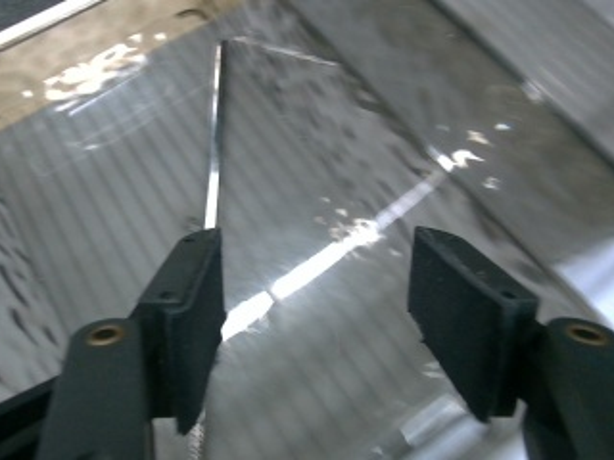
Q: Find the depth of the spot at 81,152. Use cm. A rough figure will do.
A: 21
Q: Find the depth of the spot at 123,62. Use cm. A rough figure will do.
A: 24
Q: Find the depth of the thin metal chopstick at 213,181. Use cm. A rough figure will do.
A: 21
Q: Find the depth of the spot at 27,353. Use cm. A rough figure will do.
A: 15
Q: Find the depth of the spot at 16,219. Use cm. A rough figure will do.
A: 20
